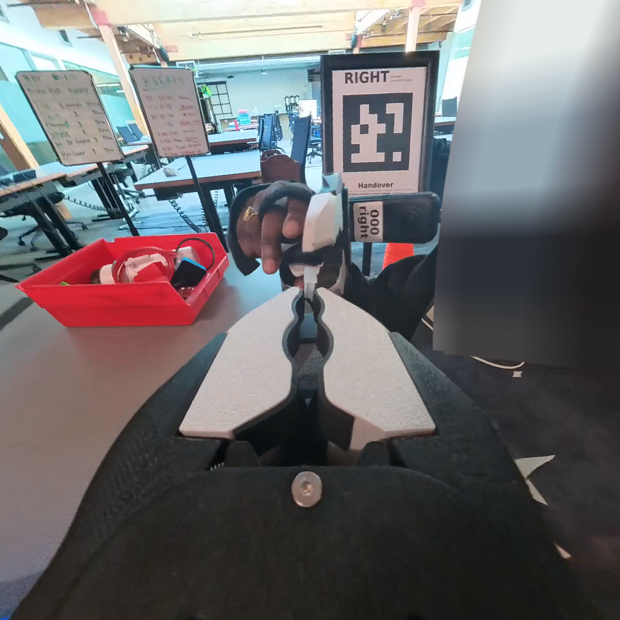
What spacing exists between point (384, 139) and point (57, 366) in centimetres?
75.9

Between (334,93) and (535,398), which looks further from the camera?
(334,93)

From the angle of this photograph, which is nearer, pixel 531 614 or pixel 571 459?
pixel 531 614

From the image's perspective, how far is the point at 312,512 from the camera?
46mm

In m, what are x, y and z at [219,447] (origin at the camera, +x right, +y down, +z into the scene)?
(-0.021, 0.032, 0.060)

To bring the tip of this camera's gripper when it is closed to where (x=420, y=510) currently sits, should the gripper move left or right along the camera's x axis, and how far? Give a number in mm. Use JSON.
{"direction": "right", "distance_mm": 20}

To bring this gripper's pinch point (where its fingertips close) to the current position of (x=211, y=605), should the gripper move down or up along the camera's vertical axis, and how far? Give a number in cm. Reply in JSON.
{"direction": "down", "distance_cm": 5.2}

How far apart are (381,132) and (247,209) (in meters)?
0.508

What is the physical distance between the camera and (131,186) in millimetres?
4387

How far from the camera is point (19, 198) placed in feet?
6.510

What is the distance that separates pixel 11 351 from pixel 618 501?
30.49 inches

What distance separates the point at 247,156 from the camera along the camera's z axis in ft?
7.167

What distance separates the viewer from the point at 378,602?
0.123ft

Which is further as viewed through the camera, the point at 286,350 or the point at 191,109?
the point at 191,109

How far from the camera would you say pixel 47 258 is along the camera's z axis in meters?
2.710

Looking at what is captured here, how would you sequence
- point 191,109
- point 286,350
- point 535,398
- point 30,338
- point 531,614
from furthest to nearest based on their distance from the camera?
point 191,109 > point 30,338 > point 535,398 > point 286,350 > point 531,614

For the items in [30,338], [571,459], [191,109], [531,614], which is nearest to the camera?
[531,614]

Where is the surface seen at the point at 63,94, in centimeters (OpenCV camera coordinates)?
(-101.3, -88.5, 106.8)

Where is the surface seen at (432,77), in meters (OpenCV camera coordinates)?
(0.258, -0.488, 0.547)

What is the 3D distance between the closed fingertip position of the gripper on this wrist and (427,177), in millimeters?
609

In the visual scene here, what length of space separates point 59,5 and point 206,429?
25.592 feet

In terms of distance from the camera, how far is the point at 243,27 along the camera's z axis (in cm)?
496.3

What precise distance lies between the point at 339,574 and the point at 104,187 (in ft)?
15.037

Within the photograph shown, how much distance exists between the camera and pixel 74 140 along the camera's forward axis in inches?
44.80

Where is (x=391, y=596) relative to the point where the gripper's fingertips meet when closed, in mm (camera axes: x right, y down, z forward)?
(12, 51, -106)

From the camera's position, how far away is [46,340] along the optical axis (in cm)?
48.2

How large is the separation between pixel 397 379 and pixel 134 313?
1.706ft
